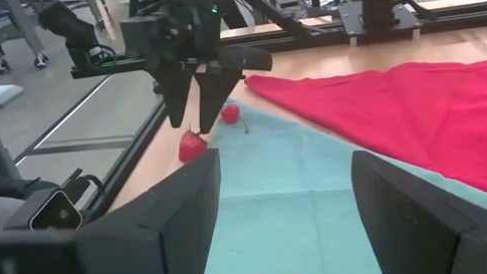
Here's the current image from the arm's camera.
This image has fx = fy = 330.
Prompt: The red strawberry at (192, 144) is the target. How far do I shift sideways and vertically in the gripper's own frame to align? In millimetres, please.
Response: Move 87 millimetres left and 108 millimetres down.

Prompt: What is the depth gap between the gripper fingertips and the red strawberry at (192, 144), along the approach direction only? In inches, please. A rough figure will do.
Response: Roughly 9 inches.

